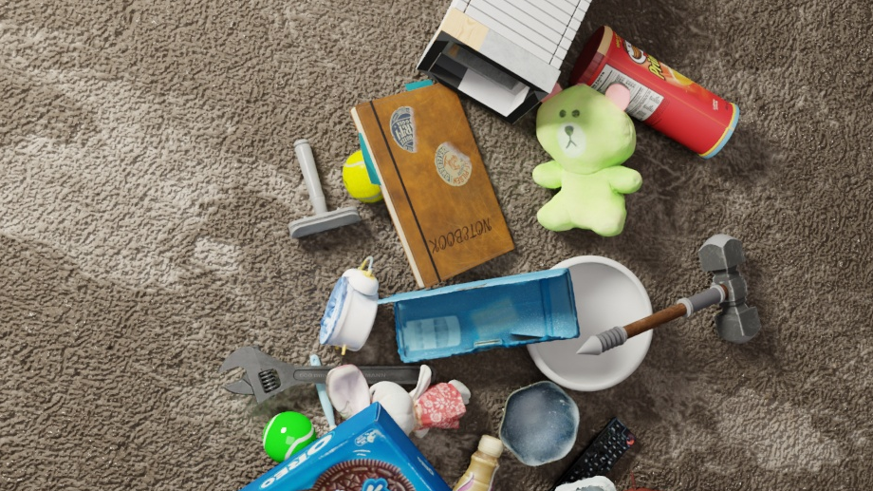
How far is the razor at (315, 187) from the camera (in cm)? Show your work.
Edges: (303, 139), (303, 237)
Physical span across the line of sight ~ 12.2 cm
Apparent span = 237 - 139 = 98 px
Focal length ~ 870 px
Distance from the camera = focal length * physical span / apparent span = 870 * 12.2 / 98 = 108.3 cm
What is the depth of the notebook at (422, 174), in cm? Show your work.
Edges: (400, 92), (468, 270)
Physical span across the line of sight ~ 23.8 cm
Apparent span = sqrt((468 - 400)**2 + (270 - 92)**2) = 191 px
Distance from the camera = focal length * physical span / apparent span = 870 * 23.8 / 191 = 108.4 cm
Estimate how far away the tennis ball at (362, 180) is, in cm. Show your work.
Edges: (352, 152), (378, 202)
Physical span across the line of sight ~ 6.9 cm
Apparent span = sqrt((378 - 352)**2 + (202 - 152)**2) = 56 px
Distance from the camera = focal length * physical span / apparent span = 870 * 6.9 / 56 = 107.2 cm
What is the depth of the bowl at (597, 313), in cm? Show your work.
Edges: (590, 255), (590, 391)
Physical span across the line of sight ~ 18.1 cm
Apparent span = 391 - 255 = 136 px
Distance from the camera = focal length * physical span / apparent span = 870 * 18.1 / 136 = 115.8 cm
